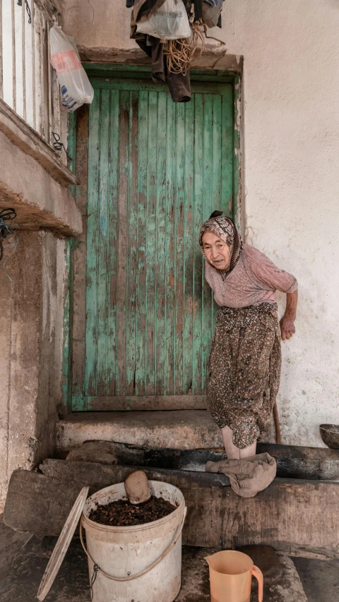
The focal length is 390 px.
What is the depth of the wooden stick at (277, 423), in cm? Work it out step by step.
Edge pixels: (274, 402), (278, 444)
True size: about 32.3 cm
Apparent size = sqrt((278 - 274)^2 + (444 - 402)^2) = 42 px
Distance from the camera = focal length * true size / apparent size = 390 * 32.3 / 42 = 299.9 cm
